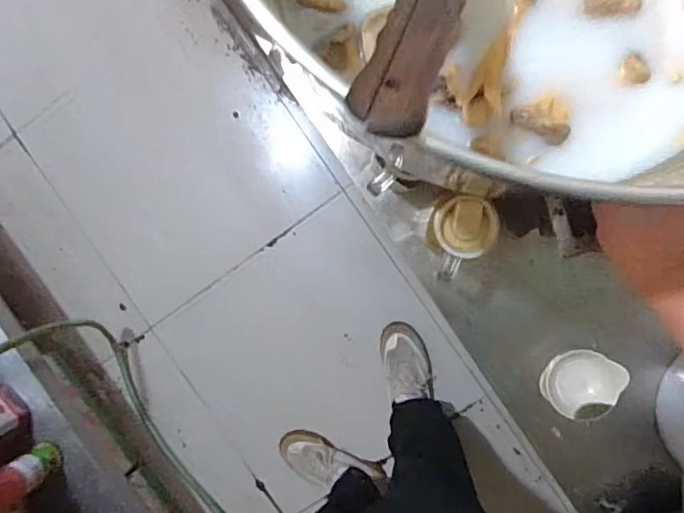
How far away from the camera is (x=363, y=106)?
0.25 metres

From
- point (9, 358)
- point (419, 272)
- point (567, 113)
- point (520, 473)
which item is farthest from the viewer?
point (520, 473)

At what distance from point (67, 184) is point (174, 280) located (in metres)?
0.36

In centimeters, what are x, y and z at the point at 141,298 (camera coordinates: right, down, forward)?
(-51.4, 11.0, 135.1)

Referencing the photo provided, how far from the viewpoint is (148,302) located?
135.5 centimetres

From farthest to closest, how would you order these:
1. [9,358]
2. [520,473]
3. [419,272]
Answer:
[520,473] → [9,358] → [419,272]

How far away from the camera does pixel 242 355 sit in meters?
1.36

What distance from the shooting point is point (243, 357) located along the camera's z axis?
136.4cm

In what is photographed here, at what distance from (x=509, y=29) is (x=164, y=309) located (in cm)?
110.2

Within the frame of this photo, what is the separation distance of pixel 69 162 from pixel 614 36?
1.27 meters

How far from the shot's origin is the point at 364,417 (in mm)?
1332

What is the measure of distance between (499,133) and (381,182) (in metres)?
0.20

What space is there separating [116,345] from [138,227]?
0.995ft

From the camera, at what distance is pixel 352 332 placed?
1.34 m

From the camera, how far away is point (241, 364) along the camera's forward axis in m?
1.36

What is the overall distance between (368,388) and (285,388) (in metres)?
0.21

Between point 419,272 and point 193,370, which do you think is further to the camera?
point 193,370

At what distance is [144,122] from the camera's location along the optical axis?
1.34 metres

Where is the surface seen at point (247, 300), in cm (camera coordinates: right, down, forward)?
(-24.3, 11.4, 135.2)

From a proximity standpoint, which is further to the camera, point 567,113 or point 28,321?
point 28,321

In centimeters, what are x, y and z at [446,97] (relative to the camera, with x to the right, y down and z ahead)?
(9.6, -14.7, 50.6)

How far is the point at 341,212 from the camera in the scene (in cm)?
132.0
